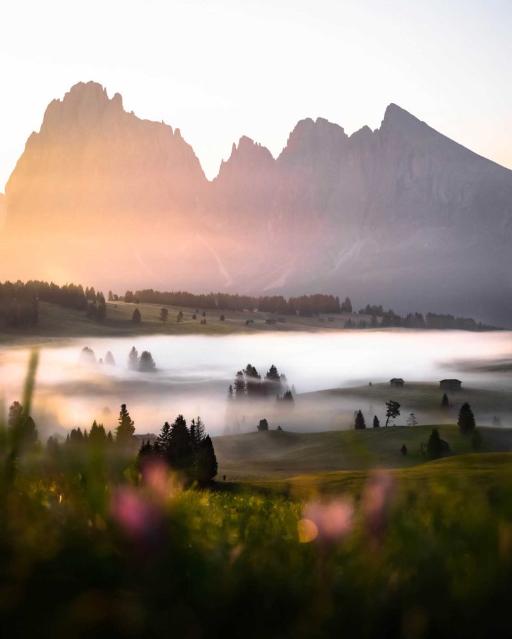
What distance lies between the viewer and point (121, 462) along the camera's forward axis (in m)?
3.28

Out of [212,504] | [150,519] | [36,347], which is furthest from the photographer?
[212,504]

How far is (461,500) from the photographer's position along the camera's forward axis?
291cm

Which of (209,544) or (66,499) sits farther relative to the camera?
(66,499)

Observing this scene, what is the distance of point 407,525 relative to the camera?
2533 millimetres

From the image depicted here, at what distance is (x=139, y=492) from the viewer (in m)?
2.97

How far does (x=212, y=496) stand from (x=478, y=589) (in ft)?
15.6

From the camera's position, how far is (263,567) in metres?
2.37

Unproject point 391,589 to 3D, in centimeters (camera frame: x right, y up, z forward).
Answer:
(49, -97, 225)

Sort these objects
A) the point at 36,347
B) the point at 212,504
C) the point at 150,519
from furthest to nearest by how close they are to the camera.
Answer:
the point at 212,504, the point at 150,519, the point at 36,347

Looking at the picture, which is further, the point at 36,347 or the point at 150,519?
the point at 150,519

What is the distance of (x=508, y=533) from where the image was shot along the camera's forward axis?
2342 millimetres

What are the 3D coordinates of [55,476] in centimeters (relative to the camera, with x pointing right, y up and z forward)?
(-118, -93, 369)

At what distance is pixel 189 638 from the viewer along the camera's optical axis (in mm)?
2059

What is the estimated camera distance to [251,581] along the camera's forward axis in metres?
2.33

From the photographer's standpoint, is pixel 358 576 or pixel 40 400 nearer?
pixel 358 576

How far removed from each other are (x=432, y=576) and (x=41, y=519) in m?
1.56

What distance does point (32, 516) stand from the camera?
2.61 m

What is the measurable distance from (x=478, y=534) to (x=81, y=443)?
2121 mm

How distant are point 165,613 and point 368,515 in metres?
1.09

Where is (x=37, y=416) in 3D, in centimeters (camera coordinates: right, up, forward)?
(-118, -53, 340)

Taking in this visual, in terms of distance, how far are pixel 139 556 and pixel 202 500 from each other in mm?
1339

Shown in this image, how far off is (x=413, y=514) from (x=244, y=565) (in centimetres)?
99
